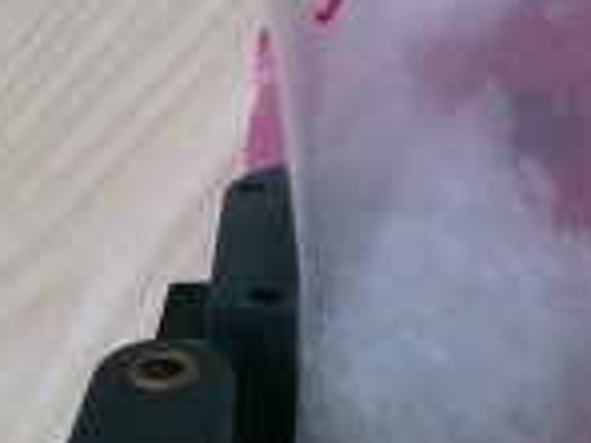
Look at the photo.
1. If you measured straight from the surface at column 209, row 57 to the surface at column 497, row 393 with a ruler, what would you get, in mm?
142 mm
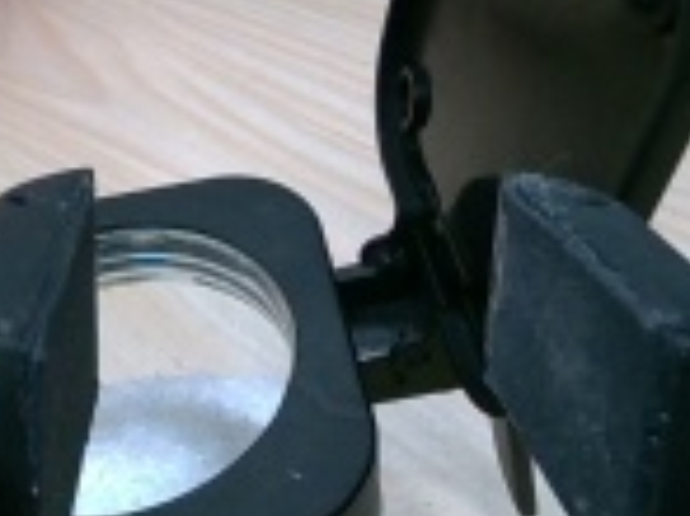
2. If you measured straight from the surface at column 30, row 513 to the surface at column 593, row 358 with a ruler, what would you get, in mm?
45 mm
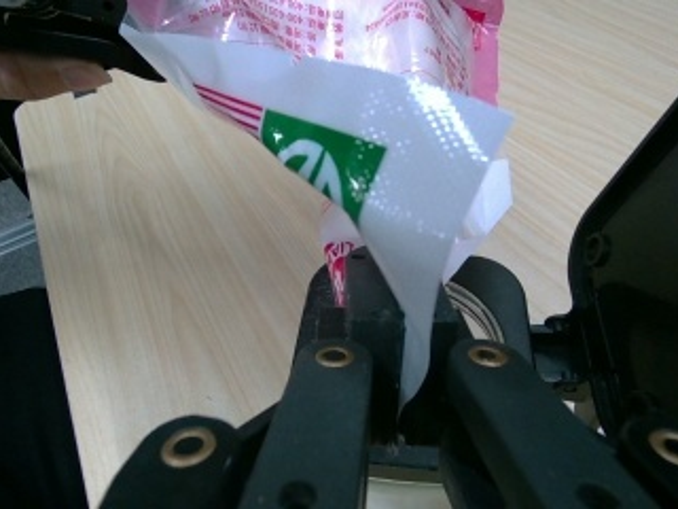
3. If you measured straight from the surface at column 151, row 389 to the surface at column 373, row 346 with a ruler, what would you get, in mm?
194 mm
